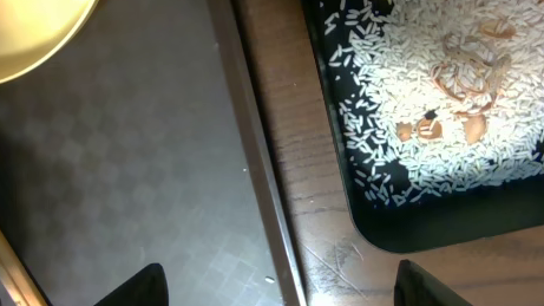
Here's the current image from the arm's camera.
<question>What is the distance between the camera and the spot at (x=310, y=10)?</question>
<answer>20.7 centimetres</answer>
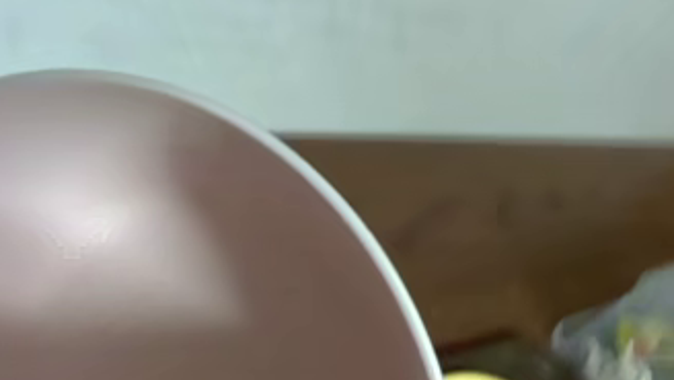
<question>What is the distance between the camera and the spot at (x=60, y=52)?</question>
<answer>39.6 centimetres</answer>
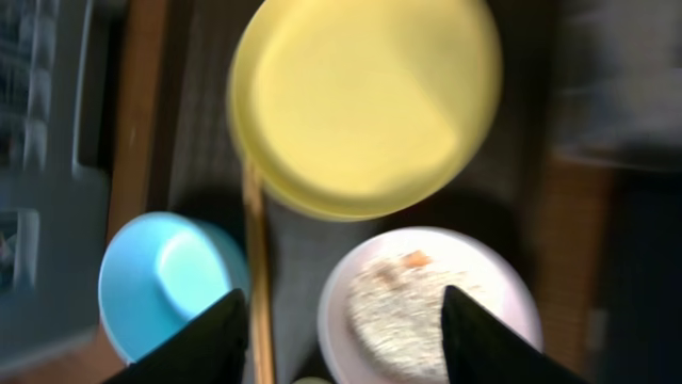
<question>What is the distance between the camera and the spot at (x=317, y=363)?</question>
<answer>26.6 centimetres</answer>
